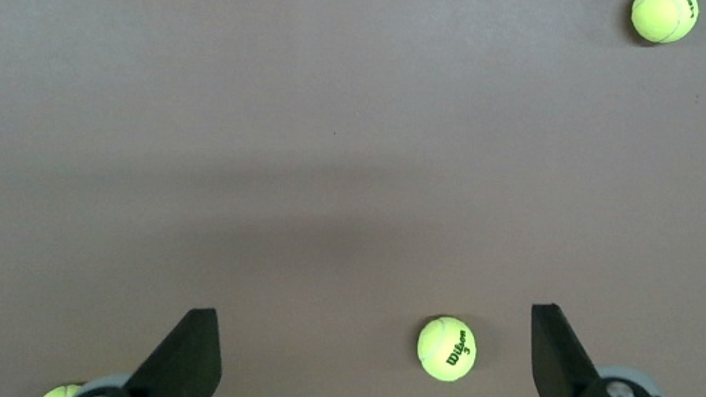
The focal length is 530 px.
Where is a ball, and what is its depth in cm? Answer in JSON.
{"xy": [445, 344], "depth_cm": 59.8}
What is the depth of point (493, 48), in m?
0.62
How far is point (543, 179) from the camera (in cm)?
63.7
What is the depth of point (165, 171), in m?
0.63
